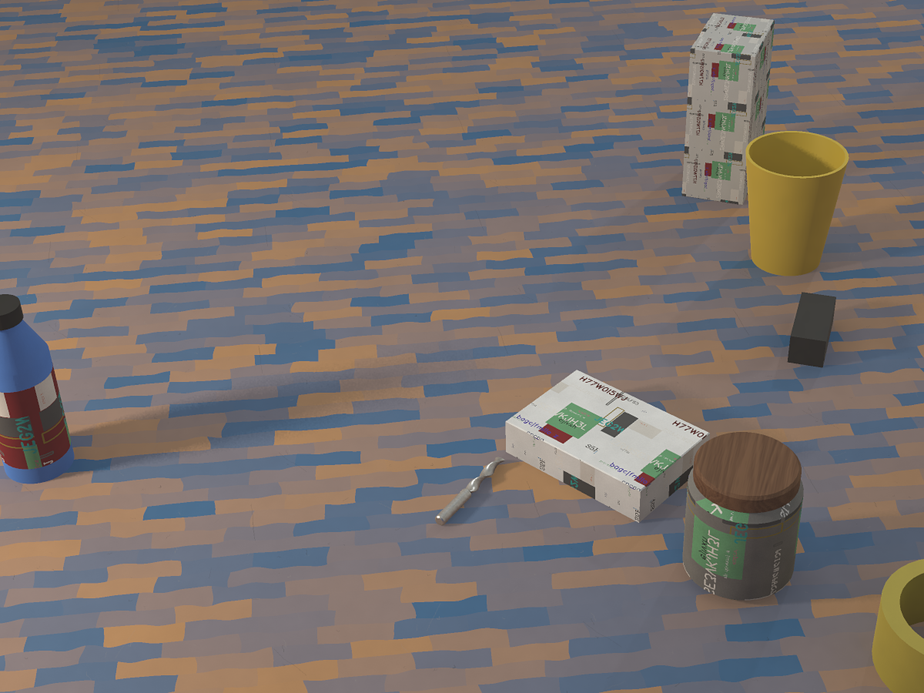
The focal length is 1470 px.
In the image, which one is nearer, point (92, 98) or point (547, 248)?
point (547, 248)

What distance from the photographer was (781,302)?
1.329 m

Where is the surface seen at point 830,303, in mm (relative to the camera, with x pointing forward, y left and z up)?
(1276, -320, 37)

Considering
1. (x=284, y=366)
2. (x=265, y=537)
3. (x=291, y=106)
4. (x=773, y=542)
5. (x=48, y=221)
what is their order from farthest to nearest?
(x=291, y=106) → (x=48, y=221) → (x=284, y=366) → (x=265, y=537) → (x=773, y=542)

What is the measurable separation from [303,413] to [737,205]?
522 millimetres

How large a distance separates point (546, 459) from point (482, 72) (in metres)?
0.748

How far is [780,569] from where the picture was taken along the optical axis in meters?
1.009

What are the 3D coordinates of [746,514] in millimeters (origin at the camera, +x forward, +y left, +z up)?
(977, -190, -112)

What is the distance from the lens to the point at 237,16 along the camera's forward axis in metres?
1.925

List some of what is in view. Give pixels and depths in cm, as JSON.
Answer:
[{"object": "cup", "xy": [792, 201], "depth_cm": 130.8}]

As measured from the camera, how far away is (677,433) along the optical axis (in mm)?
1128

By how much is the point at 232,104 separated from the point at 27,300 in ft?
1.421

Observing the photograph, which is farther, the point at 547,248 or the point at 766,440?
the point at 547,248

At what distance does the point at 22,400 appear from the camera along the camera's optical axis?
1.110 meters

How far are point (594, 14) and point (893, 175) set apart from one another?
0.529 m

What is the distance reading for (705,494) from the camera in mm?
987

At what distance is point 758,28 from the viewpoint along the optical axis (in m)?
1.435

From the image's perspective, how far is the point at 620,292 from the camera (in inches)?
53.19
